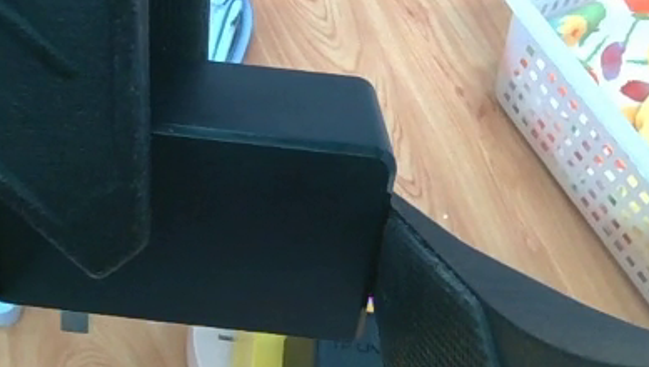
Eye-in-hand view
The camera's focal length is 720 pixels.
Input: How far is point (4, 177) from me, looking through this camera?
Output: Estimated at 10.6 centimetres.
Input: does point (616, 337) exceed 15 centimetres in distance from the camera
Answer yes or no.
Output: No.
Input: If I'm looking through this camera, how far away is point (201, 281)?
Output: 13.2 centimetres or so.
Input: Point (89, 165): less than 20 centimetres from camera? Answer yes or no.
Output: Yes.
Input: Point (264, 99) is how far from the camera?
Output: Point (264, 99) sits about 13.0 centimetres away.
